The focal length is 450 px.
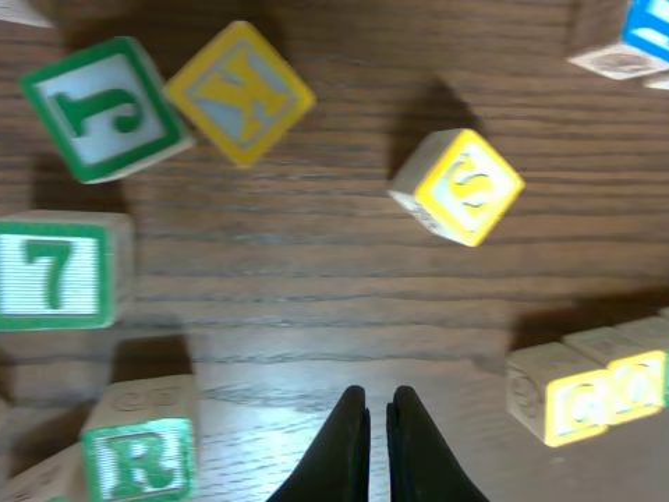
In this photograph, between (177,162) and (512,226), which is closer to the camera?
(177,162)

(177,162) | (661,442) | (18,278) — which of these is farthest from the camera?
(661,442)

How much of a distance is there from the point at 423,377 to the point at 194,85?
0.470ft

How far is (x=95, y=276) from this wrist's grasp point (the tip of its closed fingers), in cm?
8.7

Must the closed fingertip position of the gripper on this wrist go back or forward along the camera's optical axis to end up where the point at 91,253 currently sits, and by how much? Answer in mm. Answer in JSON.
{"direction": "forward", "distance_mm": 36}

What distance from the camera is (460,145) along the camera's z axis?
5.80 inches

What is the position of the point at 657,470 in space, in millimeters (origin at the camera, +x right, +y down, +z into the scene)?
(182, 124, 238)

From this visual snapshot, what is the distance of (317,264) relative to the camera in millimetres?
176

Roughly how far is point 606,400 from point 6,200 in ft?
0.77

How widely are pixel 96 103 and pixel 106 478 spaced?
0.11 m

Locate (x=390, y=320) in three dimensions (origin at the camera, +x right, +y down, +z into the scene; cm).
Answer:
(2.4, 2.9, 18.7)

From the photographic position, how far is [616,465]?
0.23 metres

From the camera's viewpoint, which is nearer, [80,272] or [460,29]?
[80,272]

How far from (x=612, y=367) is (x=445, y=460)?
15.6 centimetres

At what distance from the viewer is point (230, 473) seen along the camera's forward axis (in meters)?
0.18

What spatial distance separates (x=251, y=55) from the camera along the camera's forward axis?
12.9 centimetres

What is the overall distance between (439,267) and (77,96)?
0.446 feet

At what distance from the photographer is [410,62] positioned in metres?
0.17

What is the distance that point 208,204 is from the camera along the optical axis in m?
0.16

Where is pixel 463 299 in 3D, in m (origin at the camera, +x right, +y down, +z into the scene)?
(0.056, 0.021, 0.192)

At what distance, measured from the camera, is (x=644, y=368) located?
0.599ft

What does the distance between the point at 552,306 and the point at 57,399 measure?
0.666 feet

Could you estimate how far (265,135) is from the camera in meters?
0.13

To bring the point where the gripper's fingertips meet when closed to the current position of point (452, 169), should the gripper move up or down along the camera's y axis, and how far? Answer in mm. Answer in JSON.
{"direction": "up", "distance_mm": 61}

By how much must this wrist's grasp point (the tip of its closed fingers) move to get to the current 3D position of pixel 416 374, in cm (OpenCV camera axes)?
(2.8, 2.0, 9.9)

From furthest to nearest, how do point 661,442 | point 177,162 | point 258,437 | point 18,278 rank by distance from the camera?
1. point 661,442
2. point 258,437
3. point 177,162
4. point 18,278

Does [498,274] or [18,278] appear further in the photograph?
[498,274]
